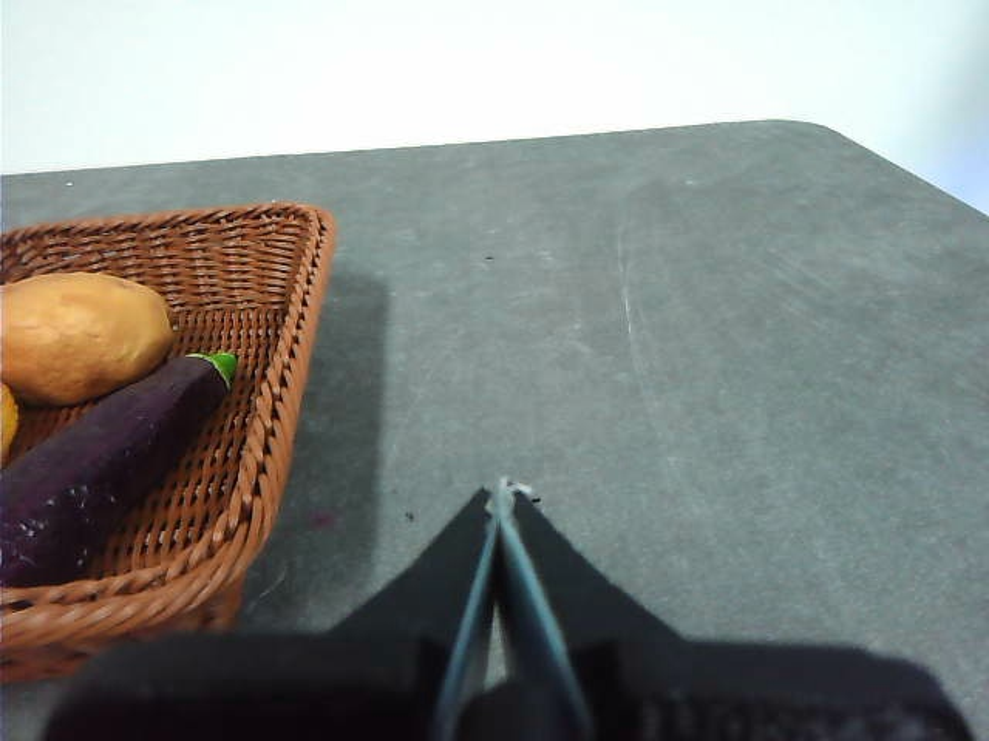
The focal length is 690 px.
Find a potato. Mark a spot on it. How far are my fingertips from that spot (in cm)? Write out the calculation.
Where the fingertips would meet: pixel (506, 502), depth ≈ 13.4 cm
Potato: pixel (84, 332), depth ≈ 31.5 cm
Forward = object depth - fingertip depth = 31.5 - 13.4 = 18.1 cm
Right of the fingertips ≈ -19.0 cm
Down from the fingertips ≈ -4.2 cm
Straight-line distance = √(forward² + right² + down²) = √(18.1² + (-19.0)² + (-4.2)²) = 26.6 cm
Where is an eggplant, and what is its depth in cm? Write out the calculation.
Location: (70, 490)
Edges: (68, 427), (146, 495)
Span in the image = √((146 - 68)² + (495 - 427)²) = 103 px
Actual span ≈ 3.9 cm
Depth = focal length · actual span / span in the image = 690 · 3.9 / 103 = 26.1 cm
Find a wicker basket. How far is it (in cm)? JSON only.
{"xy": [241, 270], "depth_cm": 41.3}
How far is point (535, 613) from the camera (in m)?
0.090
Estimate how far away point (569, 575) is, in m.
0.094
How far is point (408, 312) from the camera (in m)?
0.438
